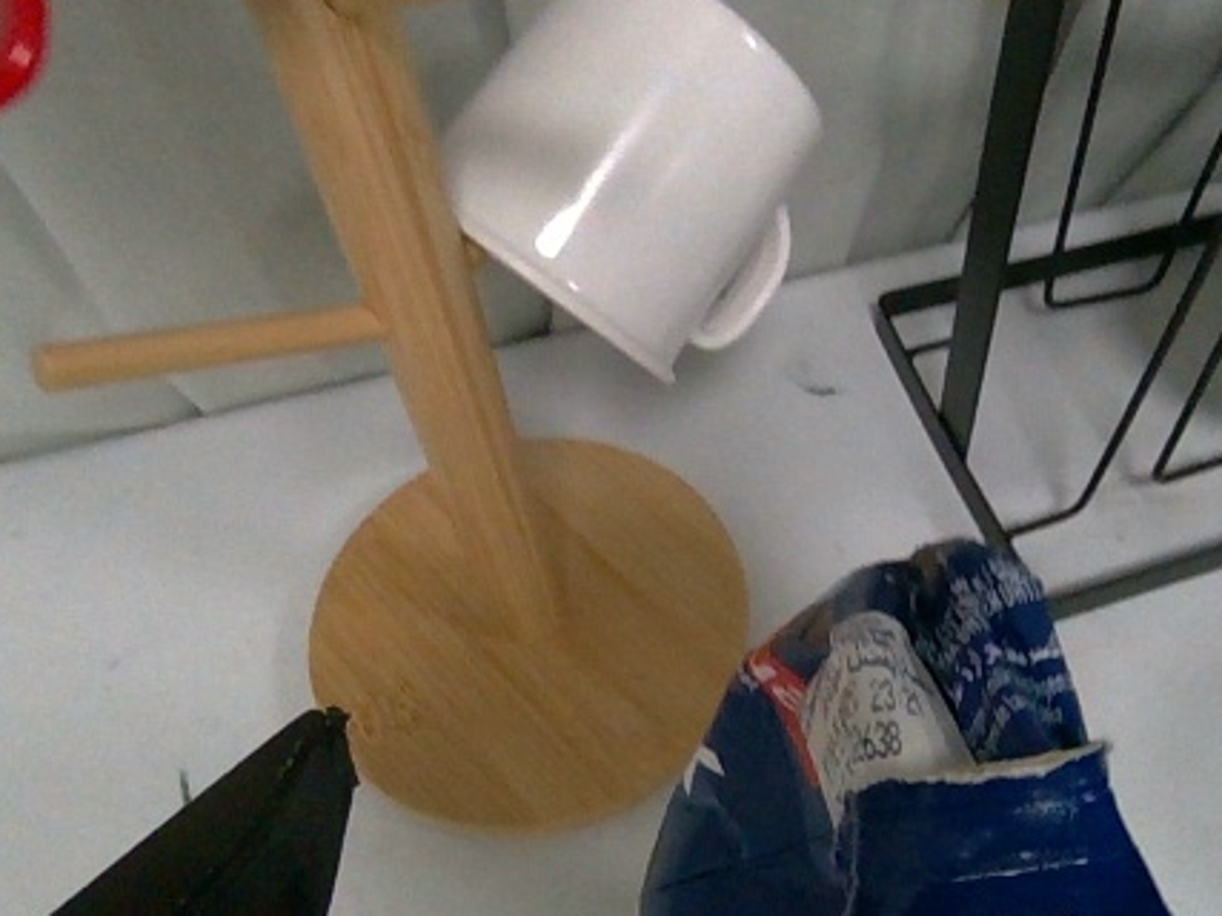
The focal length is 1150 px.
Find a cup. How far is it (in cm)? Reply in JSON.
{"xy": [625, 156], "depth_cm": 22.2}
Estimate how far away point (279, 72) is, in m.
0.17
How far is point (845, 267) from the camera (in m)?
0.42
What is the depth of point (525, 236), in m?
0.22
